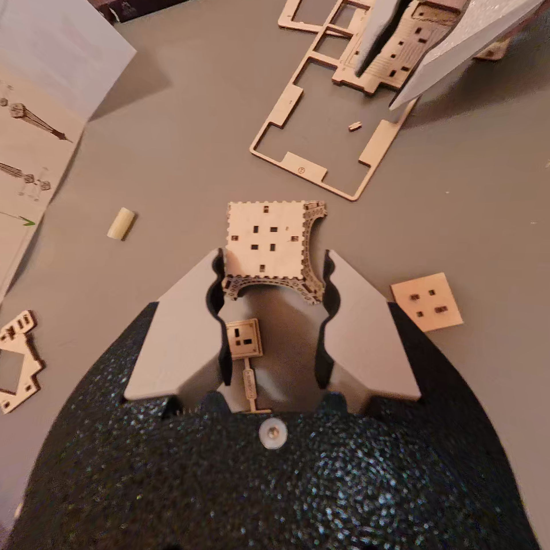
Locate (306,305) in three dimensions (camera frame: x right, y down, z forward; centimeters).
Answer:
(2.1, 2.1, 15.7)

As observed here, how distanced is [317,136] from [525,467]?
0.24 metres

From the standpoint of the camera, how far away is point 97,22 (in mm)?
155

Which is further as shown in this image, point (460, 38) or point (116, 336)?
point (116, 336)

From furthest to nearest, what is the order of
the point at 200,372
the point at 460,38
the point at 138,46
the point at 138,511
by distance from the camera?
1. the point at 138,46
2. the point at 460,38
3. the point at 200,372
4. the point at 138,511

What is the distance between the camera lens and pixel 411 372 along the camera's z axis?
2.62 inches

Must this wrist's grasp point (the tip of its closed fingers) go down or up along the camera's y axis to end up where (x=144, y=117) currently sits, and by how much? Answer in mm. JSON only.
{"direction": "up", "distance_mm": 123}

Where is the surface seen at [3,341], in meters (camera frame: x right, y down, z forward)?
(-0.219, 0.053, 0.186)

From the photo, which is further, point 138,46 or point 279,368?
point 138,46

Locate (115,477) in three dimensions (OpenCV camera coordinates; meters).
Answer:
(-0.030, 0.038, 0.044)

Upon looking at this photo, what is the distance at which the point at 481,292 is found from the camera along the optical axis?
141 millimetres

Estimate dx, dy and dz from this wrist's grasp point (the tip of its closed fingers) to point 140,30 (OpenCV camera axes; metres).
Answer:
(-0.126, -0.214, 0.063)

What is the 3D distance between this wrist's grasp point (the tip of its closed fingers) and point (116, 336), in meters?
0.14

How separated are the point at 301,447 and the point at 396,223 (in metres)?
0.15

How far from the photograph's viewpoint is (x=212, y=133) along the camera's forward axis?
0.617 feet

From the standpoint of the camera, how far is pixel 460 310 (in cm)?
14.1

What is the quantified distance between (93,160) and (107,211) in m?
0.05

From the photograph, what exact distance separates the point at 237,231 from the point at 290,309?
6.3 centimetres

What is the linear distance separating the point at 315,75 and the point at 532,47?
0.14 meters

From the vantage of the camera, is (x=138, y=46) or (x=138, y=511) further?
(x=138, y=46)

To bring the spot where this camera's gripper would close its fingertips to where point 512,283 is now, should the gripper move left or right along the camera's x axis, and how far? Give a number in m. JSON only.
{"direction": "right", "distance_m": 0.142}

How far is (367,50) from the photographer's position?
135mm

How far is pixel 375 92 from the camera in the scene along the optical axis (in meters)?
0.17

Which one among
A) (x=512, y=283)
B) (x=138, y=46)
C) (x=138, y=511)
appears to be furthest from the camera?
(x=138, y=46)

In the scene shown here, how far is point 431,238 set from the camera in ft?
0.49

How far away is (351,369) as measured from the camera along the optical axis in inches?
2.65

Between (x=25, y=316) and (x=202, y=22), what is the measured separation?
295mm
